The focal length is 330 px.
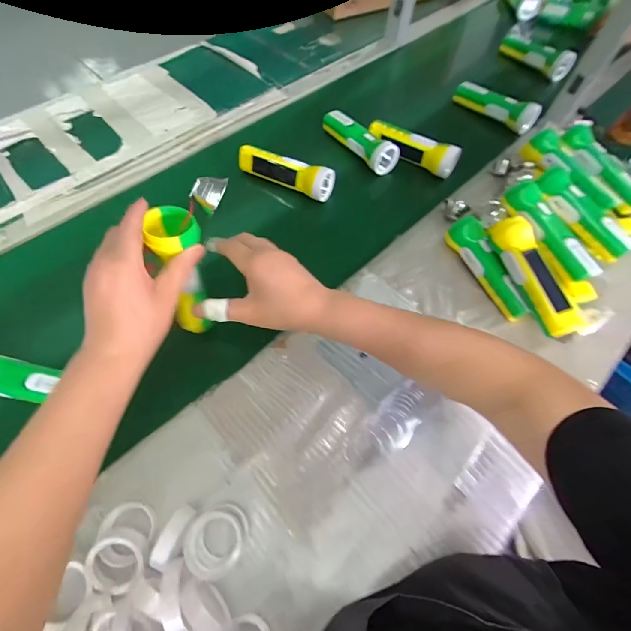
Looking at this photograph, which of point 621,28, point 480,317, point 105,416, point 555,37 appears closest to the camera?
point 105,416

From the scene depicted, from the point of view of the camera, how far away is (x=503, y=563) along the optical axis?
25.3cm

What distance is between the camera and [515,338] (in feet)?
1.504

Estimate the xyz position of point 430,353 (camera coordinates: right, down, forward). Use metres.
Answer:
(0.108, 0.036, 0.306)

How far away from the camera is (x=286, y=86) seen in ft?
2.322

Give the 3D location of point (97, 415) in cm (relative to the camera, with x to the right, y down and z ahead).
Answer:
(-15.8, 7.2, 23.6)

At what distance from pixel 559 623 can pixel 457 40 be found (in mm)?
1422

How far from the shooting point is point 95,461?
0.234 meters

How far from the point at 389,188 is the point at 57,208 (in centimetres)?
58.3

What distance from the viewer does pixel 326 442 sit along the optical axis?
1.238ft

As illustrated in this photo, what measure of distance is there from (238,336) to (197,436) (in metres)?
0.195

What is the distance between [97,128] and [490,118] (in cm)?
78.9

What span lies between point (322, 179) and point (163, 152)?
31.6 centimetres

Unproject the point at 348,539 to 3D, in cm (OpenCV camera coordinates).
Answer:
(3.5, 23.3, 34.0)

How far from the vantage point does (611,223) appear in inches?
18.89

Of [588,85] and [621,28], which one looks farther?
[588,85]

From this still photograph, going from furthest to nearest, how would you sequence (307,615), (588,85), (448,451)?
(588,85)
(448,451)
(307,615)

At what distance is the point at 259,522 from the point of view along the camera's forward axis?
34.5 cm

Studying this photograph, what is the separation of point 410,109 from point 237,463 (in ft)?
3.356

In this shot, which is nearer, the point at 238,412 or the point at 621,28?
the point at 238,412

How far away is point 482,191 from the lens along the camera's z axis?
554mm

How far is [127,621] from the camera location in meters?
0.269
